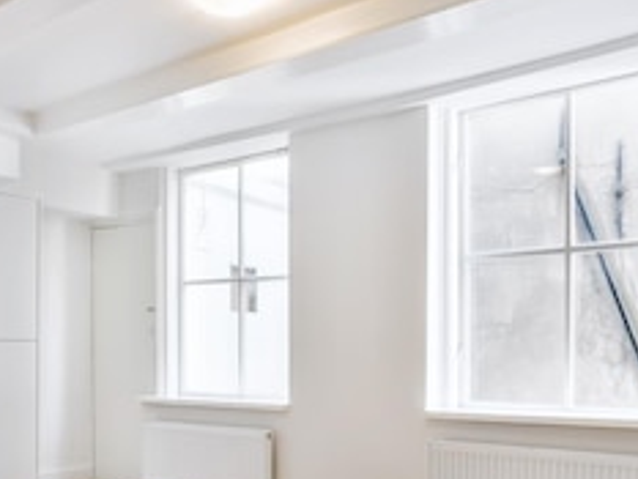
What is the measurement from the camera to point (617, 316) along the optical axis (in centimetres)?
401

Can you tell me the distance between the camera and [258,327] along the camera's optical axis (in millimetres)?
5350

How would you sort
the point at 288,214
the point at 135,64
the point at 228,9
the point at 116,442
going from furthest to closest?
the point at 116,442 > the point at 288,214 > the point at 135,64 > the point at 228,9

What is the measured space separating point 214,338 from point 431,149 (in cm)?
206

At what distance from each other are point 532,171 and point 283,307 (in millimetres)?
1738

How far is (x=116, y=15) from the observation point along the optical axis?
3607mm

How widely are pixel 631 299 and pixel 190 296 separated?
297 centimetres

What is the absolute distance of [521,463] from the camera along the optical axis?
3915 mm

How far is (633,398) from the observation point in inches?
154

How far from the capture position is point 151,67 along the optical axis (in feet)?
14.2

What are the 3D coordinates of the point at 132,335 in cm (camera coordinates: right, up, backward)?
(-145, -75, -611)

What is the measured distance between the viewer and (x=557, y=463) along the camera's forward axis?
382 cm

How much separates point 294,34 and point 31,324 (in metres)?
2.84

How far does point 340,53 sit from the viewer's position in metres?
3.77

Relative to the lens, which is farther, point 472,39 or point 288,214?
point 288,214

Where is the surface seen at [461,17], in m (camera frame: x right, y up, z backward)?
(0.54, 0.85, -3.42)

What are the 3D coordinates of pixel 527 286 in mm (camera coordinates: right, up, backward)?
(1042, -258, -4295)

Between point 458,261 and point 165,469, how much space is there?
2404 mm

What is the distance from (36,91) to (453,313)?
2.67 m

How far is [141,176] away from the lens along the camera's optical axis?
6103 millimetres

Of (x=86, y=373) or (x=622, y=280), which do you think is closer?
(x=622, y=280)

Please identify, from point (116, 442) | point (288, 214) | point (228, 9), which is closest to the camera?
point (228, 9)

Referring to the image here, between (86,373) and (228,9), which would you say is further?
(86,373)
